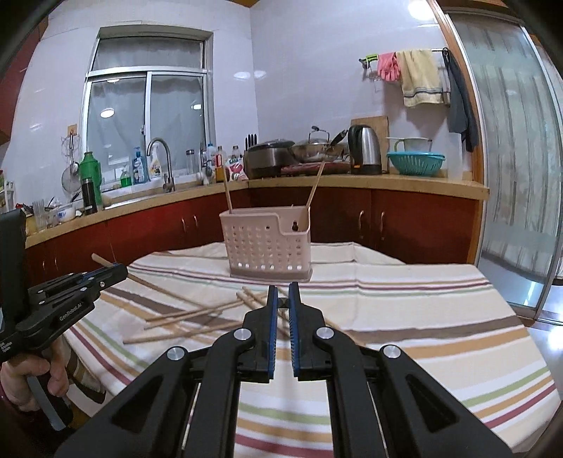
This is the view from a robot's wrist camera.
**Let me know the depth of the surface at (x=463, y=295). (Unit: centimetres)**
Approximately 29.5 centimetres.

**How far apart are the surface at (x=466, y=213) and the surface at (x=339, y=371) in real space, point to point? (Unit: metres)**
I get 0.684 metres.

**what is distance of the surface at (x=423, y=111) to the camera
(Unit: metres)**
Depth: 0.843 metres.

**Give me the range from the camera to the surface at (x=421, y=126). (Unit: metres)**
The depth is 0.891 metres.

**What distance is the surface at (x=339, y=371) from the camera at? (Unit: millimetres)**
I'd say 59 millimetres.

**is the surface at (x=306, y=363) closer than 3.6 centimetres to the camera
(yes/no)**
No.

